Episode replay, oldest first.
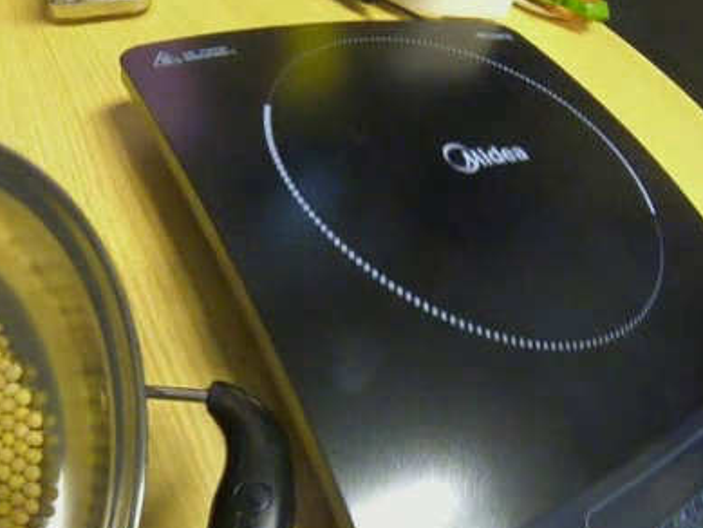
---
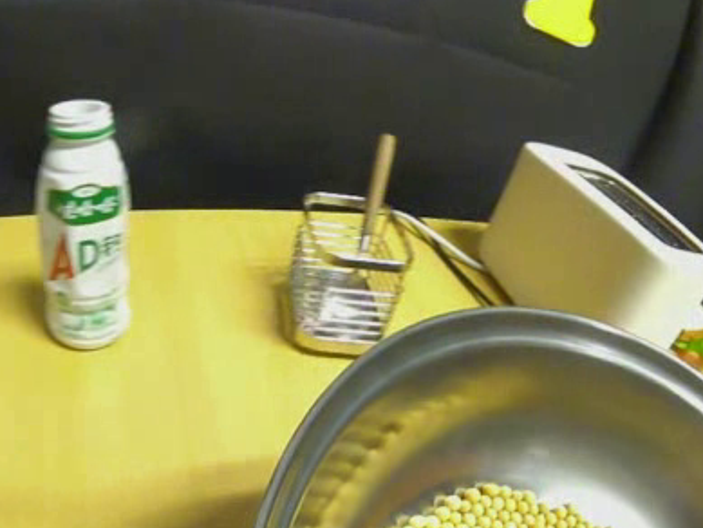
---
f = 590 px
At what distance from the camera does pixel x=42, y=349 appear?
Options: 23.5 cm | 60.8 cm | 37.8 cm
37.8 cm
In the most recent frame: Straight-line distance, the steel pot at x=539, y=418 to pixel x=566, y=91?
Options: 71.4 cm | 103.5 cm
71.4 cm
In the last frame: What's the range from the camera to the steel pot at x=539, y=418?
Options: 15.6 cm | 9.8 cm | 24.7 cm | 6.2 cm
24.7 cm
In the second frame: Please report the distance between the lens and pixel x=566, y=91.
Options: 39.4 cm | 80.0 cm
80.0 cm
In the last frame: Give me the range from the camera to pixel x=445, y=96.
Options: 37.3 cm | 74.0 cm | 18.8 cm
74.0 cm
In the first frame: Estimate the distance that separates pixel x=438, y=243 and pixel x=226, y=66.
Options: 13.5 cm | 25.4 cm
13.5 cm
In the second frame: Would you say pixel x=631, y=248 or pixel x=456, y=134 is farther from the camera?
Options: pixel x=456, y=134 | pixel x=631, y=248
pixel x=456, y=134
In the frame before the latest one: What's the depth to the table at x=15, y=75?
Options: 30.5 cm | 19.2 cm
30.5 cm
